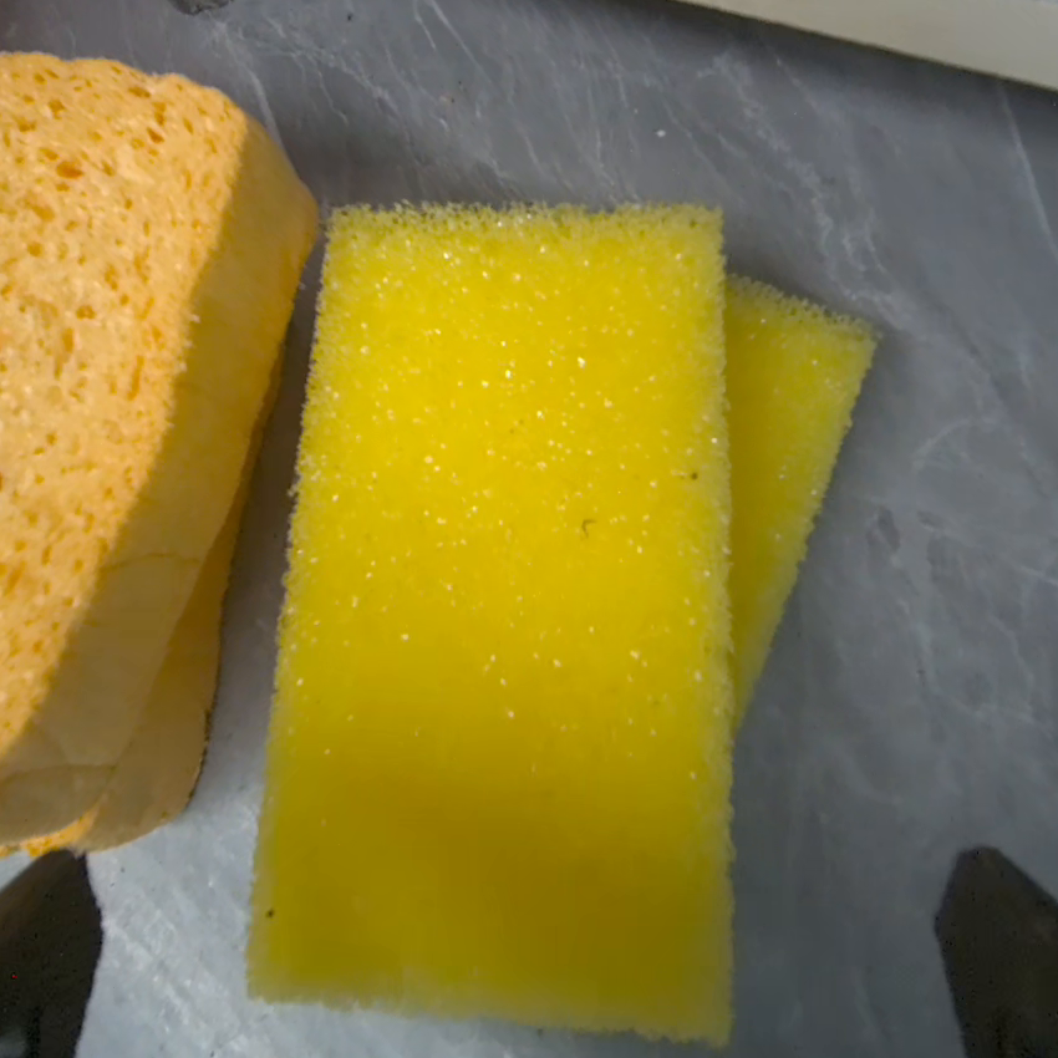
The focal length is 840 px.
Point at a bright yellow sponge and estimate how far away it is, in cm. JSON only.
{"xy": [496, 824], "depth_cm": 11.7}
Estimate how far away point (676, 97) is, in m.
0.20
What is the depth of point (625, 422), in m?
0.13
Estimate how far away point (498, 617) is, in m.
0.12
